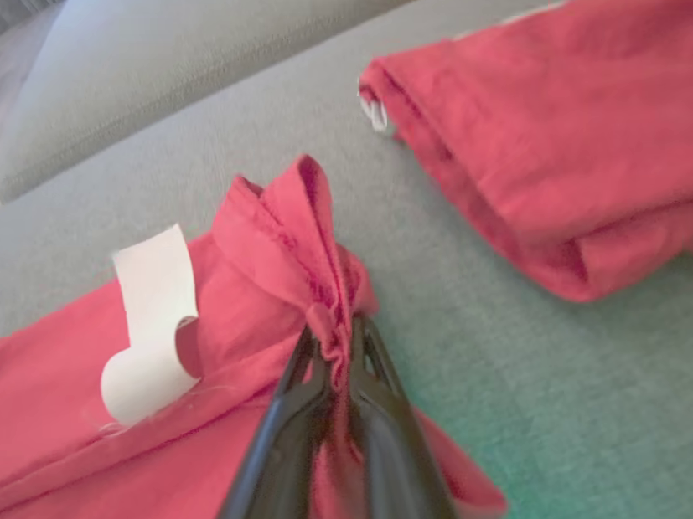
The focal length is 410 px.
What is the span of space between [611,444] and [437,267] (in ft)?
0.254

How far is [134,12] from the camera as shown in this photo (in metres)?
0.544

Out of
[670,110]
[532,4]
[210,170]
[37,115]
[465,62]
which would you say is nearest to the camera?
[670,110]

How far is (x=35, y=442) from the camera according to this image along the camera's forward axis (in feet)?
0.425

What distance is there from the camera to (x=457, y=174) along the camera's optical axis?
0.465 ft

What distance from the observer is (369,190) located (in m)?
0.190

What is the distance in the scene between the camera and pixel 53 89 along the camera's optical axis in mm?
496

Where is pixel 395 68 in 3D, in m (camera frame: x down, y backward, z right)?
(-0.068, -0.153, 0.017)

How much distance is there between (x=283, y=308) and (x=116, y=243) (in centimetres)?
13.6

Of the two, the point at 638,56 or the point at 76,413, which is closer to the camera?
the point at 76,413

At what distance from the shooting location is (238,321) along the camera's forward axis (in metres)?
0.133

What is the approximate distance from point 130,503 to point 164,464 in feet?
0.050

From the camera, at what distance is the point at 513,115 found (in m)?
0.130

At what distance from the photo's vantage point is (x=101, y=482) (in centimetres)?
12.3

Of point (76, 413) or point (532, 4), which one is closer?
point (76, 413)

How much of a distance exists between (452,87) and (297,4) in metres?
0.382

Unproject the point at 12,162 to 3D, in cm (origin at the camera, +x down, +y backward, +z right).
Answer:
(-11.2, -46.2, -38.3)

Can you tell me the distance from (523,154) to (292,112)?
0.549 feet

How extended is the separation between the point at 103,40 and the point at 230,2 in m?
0.183

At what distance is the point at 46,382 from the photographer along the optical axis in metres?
0.146

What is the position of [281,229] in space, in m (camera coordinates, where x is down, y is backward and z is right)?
(-0.010, -0.139, -0.022)

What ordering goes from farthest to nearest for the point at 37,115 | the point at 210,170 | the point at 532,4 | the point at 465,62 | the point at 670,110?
the point at 37,115 → the point at 532,4 → the point at 210,170 → the point at 465,62 → the point at 670,110

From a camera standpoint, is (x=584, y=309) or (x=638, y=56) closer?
(x=584, y=309)
